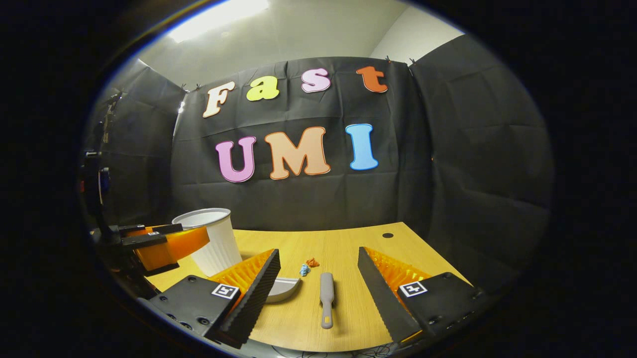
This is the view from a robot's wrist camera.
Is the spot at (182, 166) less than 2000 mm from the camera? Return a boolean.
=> True
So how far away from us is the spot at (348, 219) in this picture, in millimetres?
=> Depth: 844 mm.
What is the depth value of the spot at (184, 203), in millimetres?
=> Roughly 926 mm from the viewpoint.
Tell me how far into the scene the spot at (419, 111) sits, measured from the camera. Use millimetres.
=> The depth is 715 mm.
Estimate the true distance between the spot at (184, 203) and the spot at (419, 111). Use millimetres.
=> Looks like 1736 mm.
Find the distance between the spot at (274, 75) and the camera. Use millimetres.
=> Depth: 812 mm.
